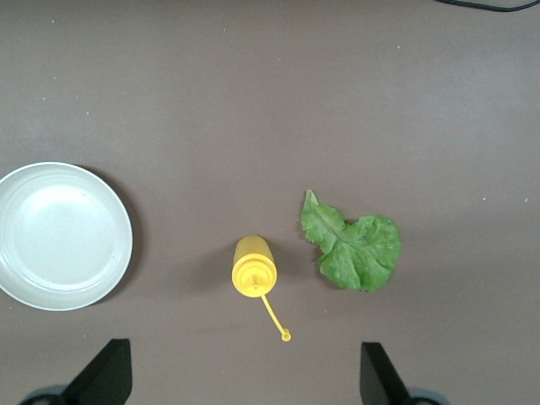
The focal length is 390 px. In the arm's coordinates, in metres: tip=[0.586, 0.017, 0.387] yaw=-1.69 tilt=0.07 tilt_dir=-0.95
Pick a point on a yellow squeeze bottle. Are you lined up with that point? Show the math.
Yellow squeeze bottle: pixel (253, 267)
Spot straight below the gripper: (250, 232)
Error right in the image: about 0.003 m
Error up in the image: about -0.018 m
Image right, in the arm's axes = (cos(yaw), sin(yaw)) = (cos(-1.69), sin(-1.69)) = (-0.119, -0.993)
Image up, in the arm's axes = (-sin(yaw), cos(yaw)) = (0.993, -0.119)
Move = error right * image right + error up * image up = 0.003 * (-0.119, -0.993) + (-0.018) * (0.993, -0.119) = (-0.018, -0.001) m
Target = tip + move = (0.586, 0.017) + (-0.018, -0.001) = (0.568, 0.016) m
Length of the move = sqrt((-0.018)^2 + (-0.001)^2) = 0.018 m
Lined up (within 0.02 m)? 0.018 < 0.02, so yes
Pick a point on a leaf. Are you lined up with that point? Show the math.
Leaf: pixel (361, 249)
Spot straight below the gripper: (250, 232)
Error right in the image: about 0.154 m
Error up in the image: about -0.027 m
Image right, in the arm's axes = (cos(yaw), sin(yaw)) = (cos(-1.69), sin(-1.69)) = (-0.119, -0.993)
Image up, in the arm's axes = (-sin(yaw), cos(yaw)) = (0.993, -0.119)
Move = error right * image right + error up * image up = 0.154 * (-0.119, -0.993) + (-0.027) * (0.993, -0.119) = (-0.045, -0.150) m
Target = tip + move = (0.586, 0.017) + (-0.045, -0.150) = (0.541, -0.133) m
Length of the move = sqrt((-0.045)^2 + (-0.150)^2) = 0.157 m
Lined up (within 0.02 m)? 0.157 >= 0.02, so no
